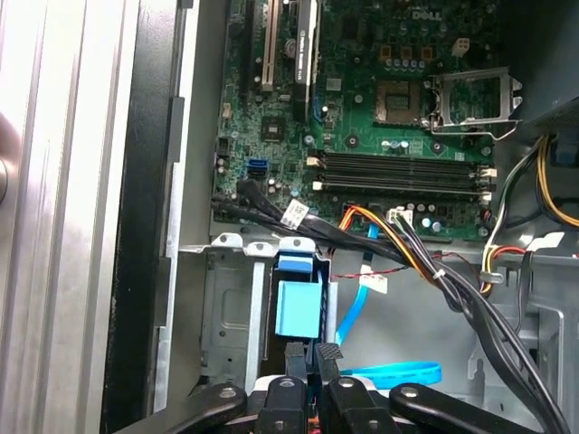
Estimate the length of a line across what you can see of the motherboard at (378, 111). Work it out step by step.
Real size ≈ 24.4 cm
Endpoints: (223, 97), (509, 124)
Apparent size = √((509 − 223)² + (124 − 97)²) = 287 px
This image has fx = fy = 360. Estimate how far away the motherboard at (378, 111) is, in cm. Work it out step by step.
Depth = focal length × real size ÷ apparent size = 360 × 24.4 ÷ 287 = 30.6 cm
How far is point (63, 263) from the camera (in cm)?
33.9
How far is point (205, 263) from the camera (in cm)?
32.4
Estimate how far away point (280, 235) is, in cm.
26.2
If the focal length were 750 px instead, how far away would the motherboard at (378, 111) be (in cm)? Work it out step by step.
Depth = focal length × real size ÷ apparent size = 750 × 24.4 ÷ 287 = 63.8 cm
